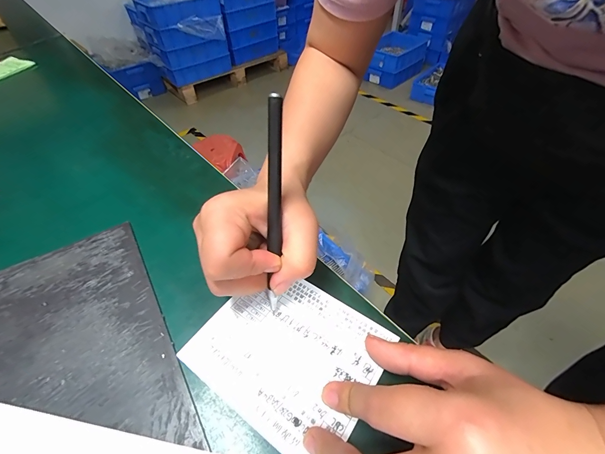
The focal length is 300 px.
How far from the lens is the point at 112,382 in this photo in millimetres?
183

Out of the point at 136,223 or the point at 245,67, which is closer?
the point at 136,223

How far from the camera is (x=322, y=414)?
16.8cm

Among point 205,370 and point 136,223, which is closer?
point 205,370

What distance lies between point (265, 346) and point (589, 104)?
0.357 m

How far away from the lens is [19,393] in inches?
7.06

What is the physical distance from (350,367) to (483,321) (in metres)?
0.602

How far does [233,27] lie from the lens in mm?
1723

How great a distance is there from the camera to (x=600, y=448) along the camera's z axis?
0.391 ft

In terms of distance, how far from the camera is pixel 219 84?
6.103ft

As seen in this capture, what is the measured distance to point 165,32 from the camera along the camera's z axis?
1.489m

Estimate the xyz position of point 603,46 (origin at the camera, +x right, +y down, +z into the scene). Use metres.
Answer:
(0.248, -0.149, 0.244)

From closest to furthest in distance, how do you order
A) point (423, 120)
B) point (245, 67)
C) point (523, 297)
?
point (523, 297) → point (423, 120) → point (245, 67)

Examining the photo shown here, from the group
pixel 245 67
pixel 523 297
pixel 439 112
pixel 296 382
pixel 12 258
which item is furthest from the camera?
pixel 245 67

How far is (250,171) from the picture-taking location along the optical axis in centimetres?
117.5

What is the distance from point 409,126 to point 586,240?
137.5 cm

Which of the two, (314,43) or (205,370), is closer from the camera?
(205,370)

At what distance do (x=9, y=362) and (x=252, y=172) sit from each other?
102.8 cm

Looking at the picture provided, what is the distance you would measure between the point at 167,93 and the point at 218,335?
6.665 feet

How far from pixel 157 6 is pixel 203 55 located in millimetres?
284

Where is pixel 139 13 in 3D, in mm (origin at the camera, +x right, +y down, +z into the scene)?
(-811, -1069, 1527)

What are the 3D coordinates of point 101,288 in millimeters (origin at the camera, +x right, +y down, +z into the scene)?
(-148, 45, 226)

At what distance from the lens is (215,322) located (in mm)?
206
